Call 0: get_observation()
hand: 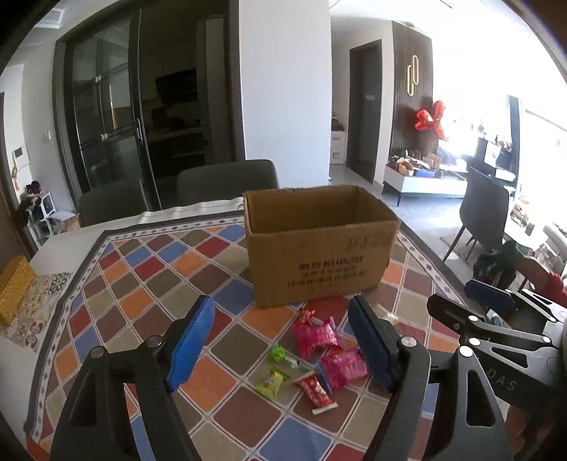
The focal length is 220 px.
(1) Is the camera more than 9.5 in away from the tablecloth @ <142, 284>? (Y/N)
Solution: Y
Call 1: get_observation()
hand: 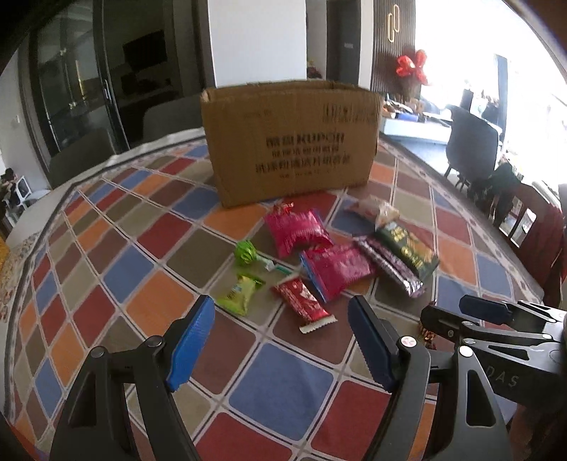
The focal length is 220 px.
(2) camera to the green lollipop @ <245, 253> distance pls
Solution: 8.6 in
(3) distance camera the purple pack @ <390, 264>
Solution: 7.9 in
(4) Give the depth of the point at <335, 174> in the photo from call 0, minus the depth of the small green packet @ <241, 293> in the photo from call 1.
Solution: 116.0 in
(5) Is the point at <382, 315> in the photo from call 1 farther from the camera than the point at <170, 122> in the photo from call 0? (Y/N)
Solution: N
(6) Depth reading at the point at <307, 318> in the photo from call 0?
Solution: 12.8 in
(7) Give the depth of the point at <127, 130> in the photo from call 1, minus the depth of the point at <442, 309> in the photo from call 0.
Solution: 88.1 in
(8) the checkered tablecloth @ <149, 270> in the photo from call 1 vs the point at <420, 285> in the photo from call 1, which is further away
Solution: the checkered tablecloth @ <149, 270> in the photo from call 1
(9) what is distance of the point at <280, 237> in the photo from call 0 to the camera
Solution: 10.9 in
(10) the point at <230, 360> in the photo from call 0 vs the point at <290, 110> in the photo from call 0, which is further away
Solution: the point at <290, 110> in the photo from call 0
